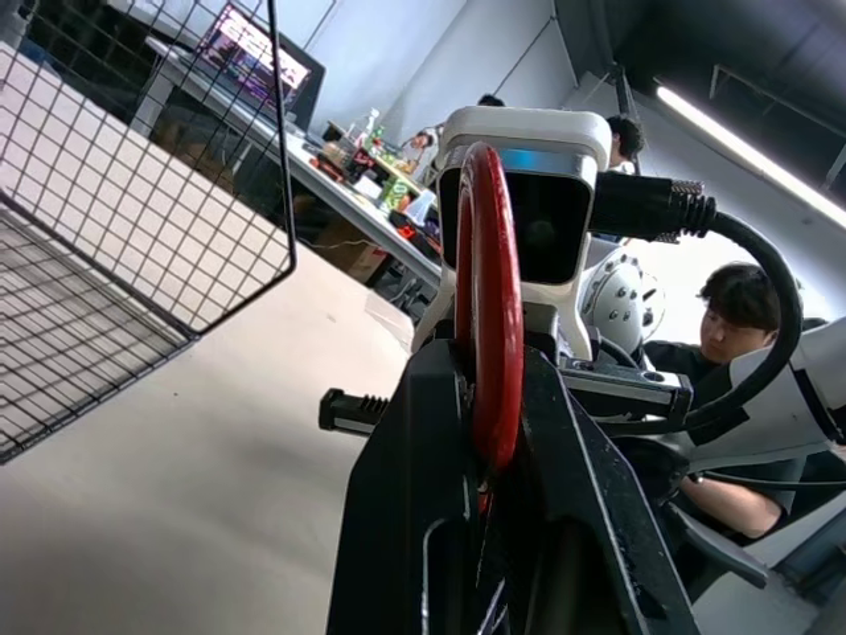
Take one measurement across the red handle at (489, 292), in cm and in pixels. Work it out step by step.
Physical size ≈ 4.2 cm
Opposite edges: (489, 147), (489, 463)
Apparent size = 463 - 147 = 316 px
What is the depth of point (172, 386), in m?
0.259
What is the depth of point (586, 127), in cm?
13.2
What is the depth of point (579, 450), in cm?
6.3
